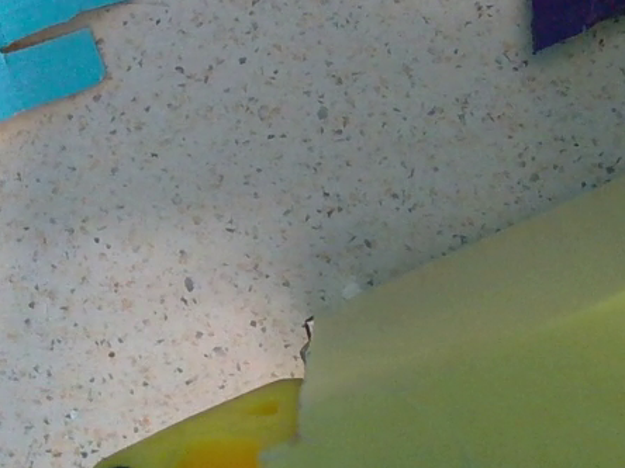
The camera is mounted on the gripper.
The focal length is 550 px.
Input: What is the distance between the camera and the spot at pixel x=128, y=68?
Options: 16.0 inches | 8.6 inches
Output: 8.6 inches
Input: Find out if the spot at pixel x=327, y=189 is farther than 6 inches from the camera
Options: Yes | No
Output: Yes
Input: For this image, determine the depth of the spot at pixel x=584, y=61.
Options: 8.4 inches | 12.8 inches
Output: 8.4 inches
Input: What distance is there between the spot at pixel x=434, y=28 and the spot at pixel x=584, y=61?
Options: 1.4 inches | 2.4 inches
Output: 2.4 inches
